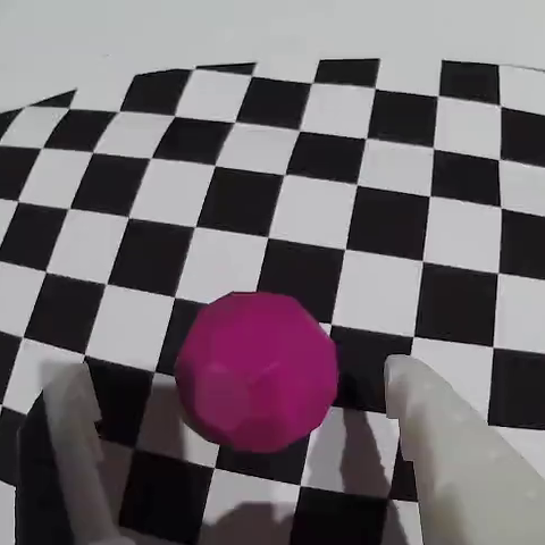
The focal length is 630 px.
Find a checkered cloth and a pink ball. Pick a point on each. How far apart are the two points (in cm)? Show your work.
Checkered cloth: at (453, 210), depth ≈ 16.5 cm
Pink ball: at (257, 375), depth ≈ 11.3 cm
Gap across the image ≈ 5.8 cm
Depth gap = 16.5 − 11.3 = 5.2 cm
Distance = √(gap across the image² + depth gap²) = √(5.8² + 5.2²) = 7.8 cm
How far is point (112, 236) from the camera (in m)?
0.162
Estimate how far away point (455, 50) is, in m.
0.197
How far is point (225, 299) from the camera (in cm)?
12.6
